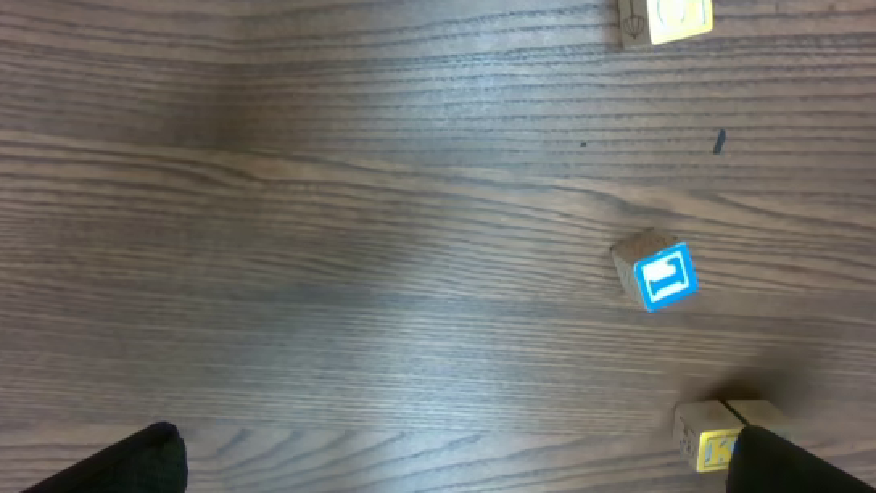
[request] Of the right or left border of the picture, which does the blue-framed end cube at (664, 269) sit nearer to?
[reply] Right
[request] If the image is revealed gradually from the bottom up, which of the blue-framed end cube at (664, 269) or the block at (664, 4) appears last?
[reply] The block
